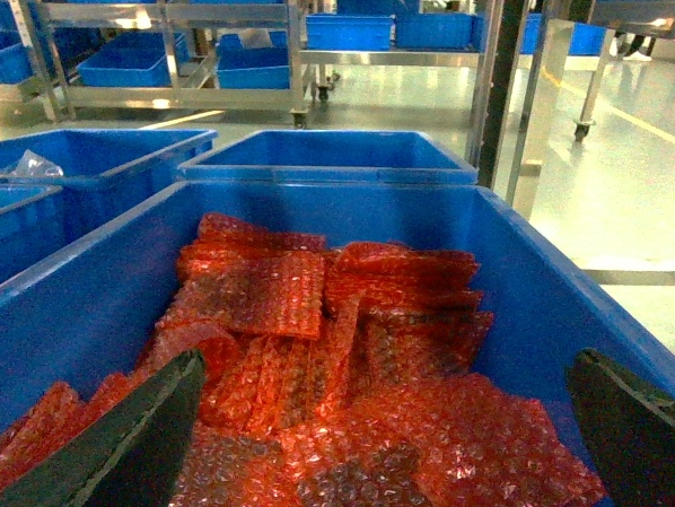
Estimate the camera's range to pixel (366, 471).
The depth of pixel (366, 471) is 22.8 cm.
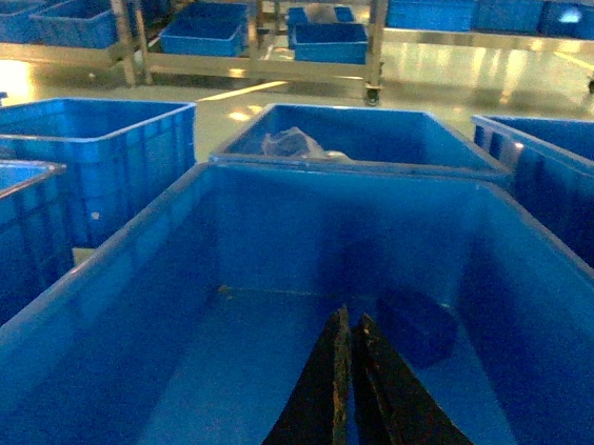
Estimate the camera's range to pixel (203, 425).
The depth of pixel (203, 425) is 34.6 cm.
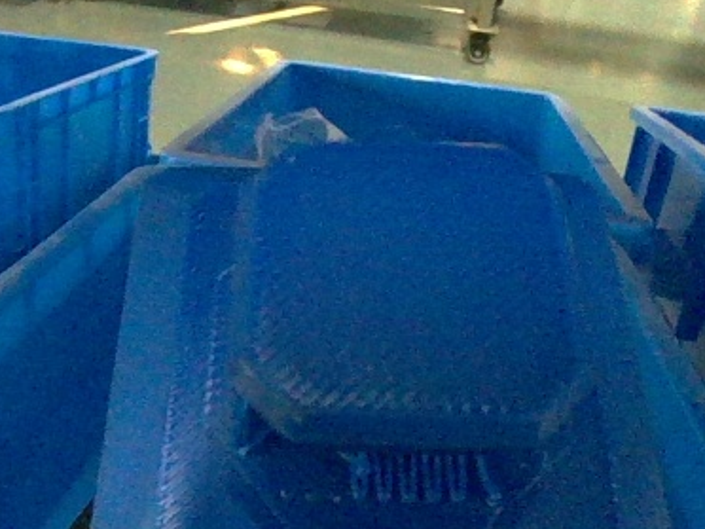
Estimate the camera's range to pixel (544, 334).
The depth of pixel (544, 334) is 6.6 cm.
